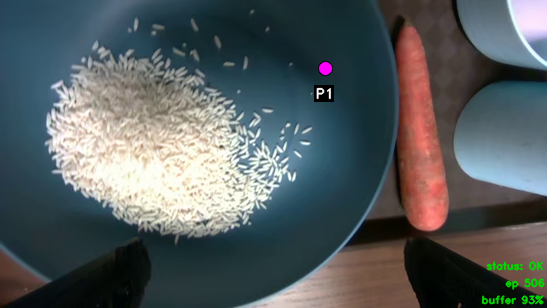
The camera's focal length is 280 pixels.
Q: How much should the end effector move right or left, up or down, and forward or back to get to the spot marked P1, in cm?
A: Right by 2.9 cm, then up by 4.7 cm, then forward by 9.0 cm.
